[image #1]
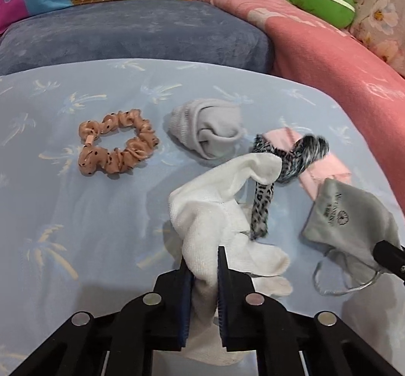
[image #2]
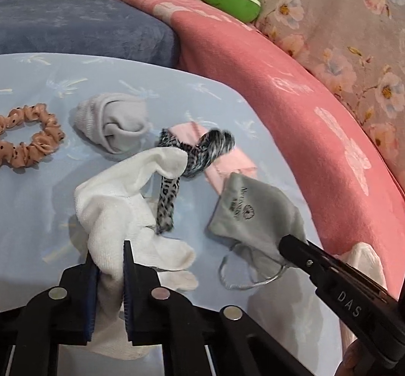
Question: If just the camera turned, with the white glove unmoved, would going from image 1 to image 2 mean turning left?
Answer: no

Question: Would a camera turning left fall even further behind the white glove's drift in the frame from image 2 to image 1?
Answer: yes

